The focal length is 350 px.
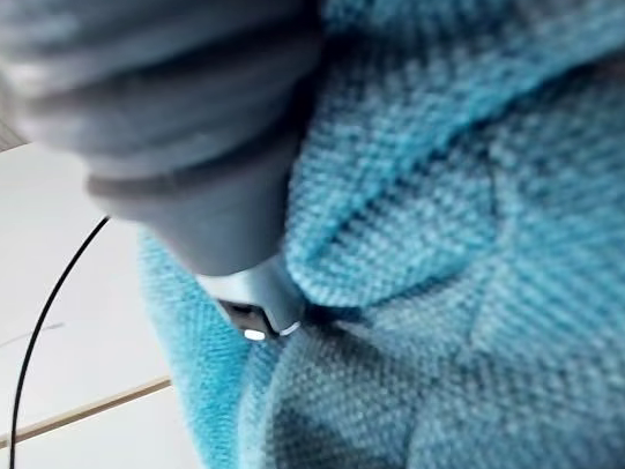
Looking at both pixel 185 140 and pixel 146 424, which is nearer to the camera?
pixel 185 140

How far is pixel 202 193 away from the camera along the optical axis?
0.063 m

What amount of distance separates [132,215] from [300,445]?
0.058m

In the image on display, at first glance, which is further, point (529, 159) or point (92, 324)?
point (92, 324)

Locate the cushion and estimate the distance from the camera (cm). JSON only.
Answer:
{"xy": [505, 230], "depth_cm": 5.3}

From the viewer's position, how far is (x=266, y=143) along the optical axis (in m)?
0.062

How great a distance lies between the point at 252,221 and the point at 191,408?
67 millimetres

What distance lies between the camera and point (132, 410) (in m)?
0.924

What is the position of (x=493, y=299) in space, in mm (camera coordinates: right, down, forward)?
(30, 11, 57)

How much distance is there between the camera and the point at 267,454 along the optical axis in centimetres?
7.6

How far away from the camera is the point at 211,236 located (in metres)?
0.069

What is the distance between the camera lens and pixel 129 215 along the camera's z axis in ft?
0.222

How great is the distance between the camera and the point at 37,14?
4.8 cm

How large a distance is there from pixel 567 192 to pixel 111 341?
1193mm

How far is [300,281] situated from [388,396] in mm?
29

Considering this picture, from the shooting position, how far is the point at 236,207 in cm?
6.5

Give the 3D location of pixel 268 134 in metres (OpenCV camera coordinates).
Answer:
(-0.008, -0.018, 0.062)
